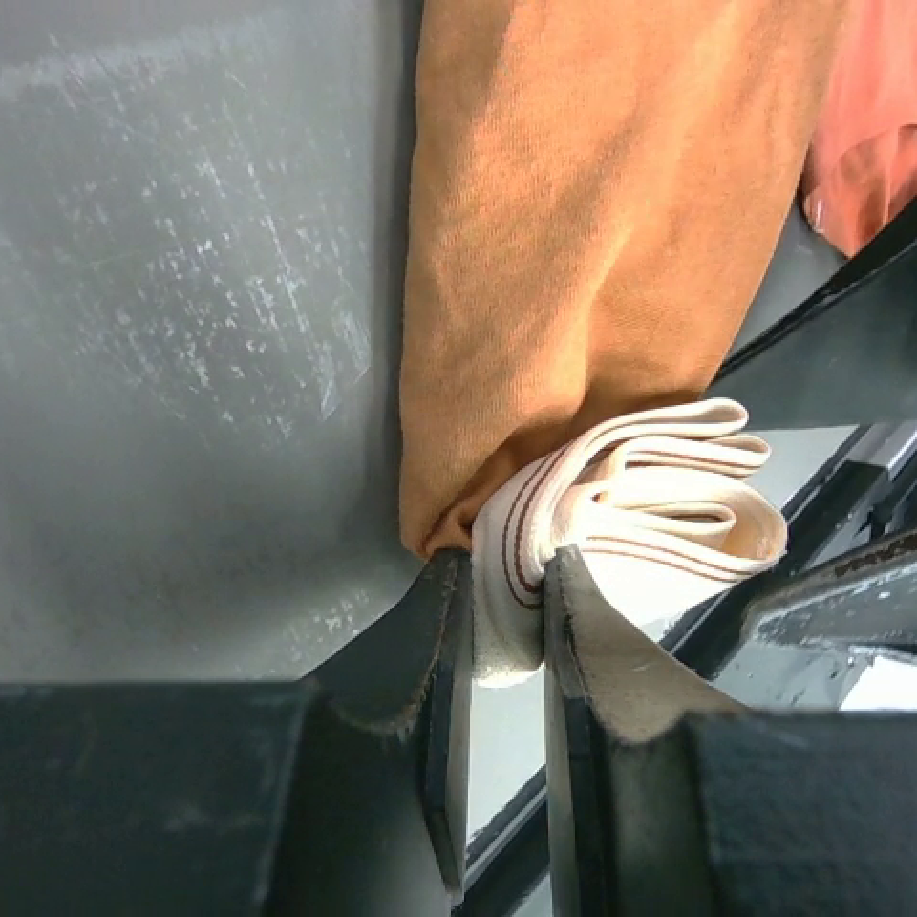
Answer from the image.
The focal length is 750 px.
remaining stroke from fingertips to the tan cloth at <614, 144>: 4.1 centimeters.
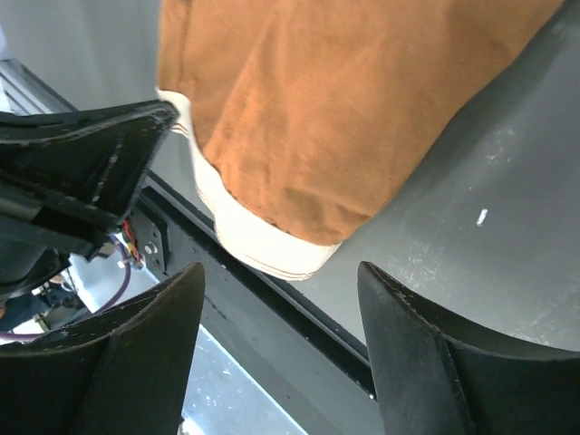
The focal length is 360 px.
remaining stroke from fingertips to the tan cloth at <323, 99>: 3.6 centimeters.
